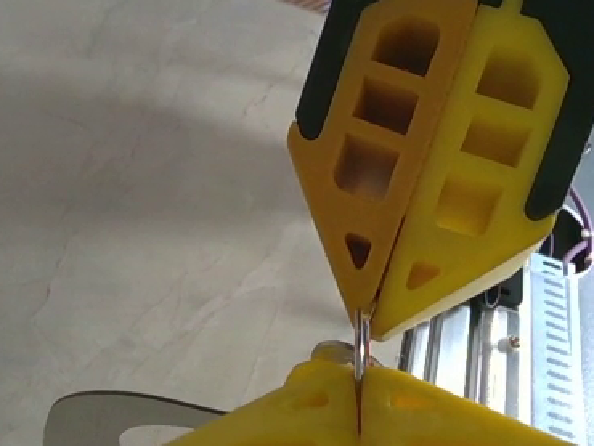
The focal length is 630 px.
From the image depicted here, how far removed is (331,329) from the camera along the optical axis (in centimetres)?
45.2

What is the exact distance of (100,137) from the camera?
530 millimetres

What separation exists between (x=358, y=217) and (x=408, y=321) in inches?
0.82

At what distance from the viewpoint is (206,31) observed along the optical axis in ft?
2.154

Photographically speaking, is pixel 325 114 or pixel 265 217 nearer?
pixel 325 114

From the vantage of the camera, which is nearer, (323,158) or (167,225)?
(323,158)

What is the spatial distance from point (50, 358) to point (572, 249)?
42.5 centimetres

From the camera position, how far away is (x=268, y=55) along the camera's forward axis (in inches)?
25.63

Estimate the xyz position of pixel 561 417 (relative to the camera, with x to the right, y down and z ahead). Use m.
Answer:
(0.186, 0.137, 0.439)

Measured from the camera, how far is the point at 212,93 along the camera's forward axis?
594 mm

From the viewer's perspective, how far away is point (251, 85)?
2.008 feet

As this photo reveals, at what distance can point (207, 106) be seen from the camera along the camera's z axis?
58.0 cm

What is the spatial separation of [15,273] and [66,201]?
2.72 inches

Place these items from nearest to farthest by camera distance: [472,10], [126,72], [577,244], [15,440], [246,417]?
[246,417], [472,10], [15,440], [577,244], [126,72]

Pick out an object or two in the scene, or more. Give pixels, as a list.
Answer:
- thin silver wire split ring (360, 344)

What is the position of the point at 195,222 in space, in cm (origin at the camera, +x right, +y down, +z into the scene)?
(-7.7, -0.1, 49.1)

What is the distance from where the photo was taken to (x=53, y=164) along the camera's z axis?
1.643 feet

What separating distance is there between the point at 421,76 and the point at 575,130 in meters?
0.030
